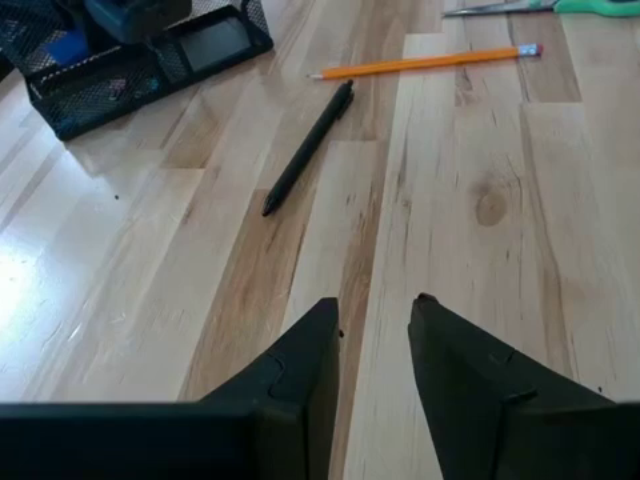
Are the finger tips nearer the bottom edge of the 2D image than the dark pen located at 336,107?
Yes.
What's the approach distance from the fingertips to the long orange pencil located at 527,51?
10.6 inches.
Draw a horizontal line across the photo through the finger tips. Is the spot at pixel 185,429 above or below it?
Below.
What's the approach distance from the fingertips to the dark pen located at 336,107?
9.5 inches.
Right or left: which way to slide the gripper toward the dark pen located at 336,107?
Left.
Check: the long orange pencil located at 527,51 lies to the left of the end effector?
No.
